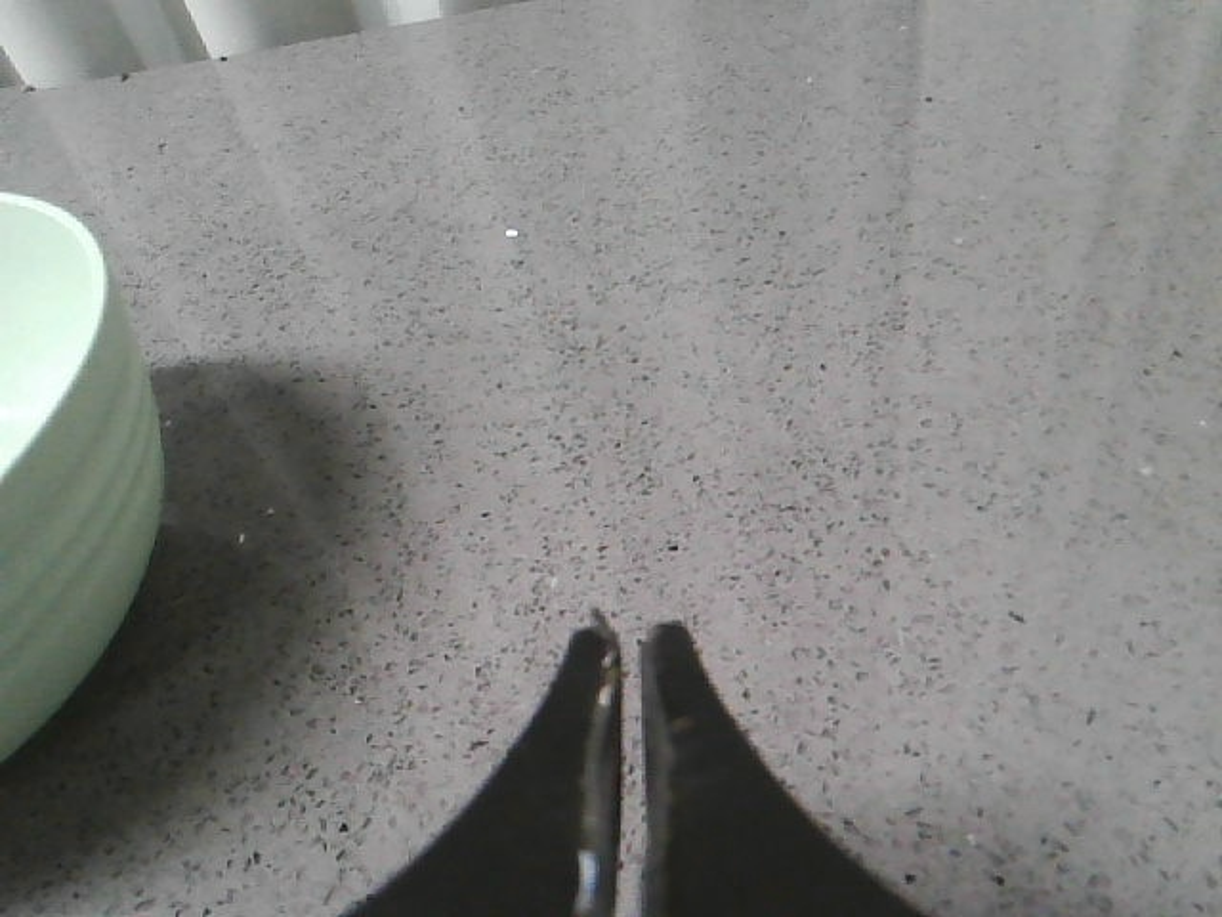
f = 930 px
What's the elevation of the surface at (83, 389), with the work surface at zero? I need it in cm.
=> 9 cm
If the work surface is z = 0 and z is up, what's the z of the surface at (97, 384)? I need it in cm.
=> 9 cm
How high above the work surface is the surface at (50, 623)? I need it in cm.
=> 5 cm
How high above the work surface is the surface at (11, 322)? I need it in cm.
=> 6 cm
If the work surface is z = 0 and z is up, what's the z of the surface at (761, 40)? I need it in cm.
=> 0 cm
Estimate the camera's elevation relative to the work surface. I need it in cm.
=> 21 cm
